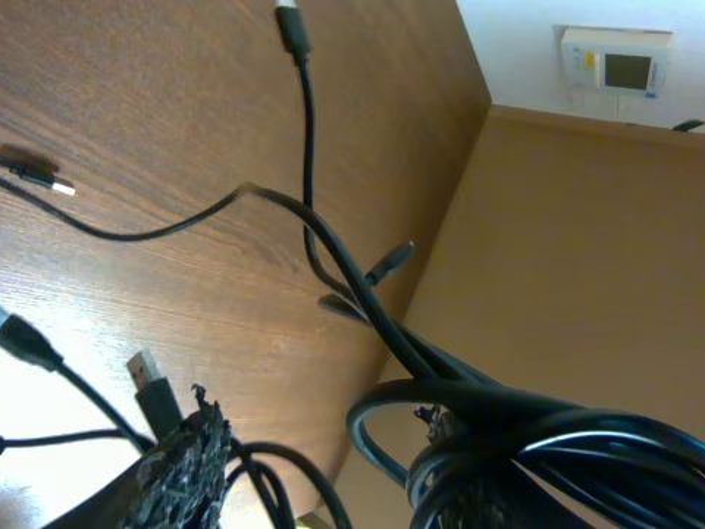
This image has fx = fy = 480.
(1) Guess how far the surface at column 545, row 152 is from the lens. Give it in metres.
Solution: 0.839 m
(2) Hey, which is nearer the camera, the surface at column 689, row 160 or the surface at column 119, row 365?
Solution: the surface at column 119, row 365
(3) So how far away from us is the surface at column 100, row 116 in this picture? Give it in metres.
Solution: 0.308 m
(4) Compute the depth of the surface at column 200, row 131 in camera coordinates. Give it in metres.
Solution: 0.377 m
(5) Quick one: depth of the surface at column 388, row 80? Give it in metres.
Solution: 0.579 m
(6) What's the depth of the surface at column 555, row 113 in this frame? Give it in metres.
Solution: 0.842 m
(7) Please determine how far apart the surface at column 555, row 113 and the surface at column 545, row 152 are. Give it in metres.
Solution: 0.071 m
